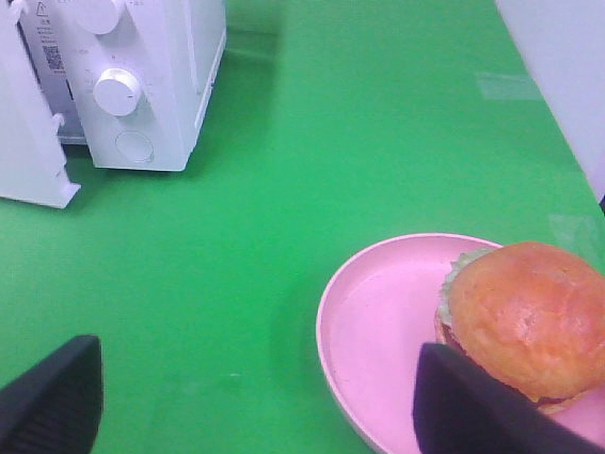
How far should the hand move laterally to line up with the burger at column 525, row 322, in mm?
right by 156
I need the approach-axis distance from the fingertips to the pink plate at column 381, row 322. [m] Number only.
0.258
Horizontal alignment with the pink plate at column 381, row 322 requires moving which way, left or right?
right
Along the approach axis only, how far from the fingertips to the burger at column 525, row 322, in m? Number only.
0.170
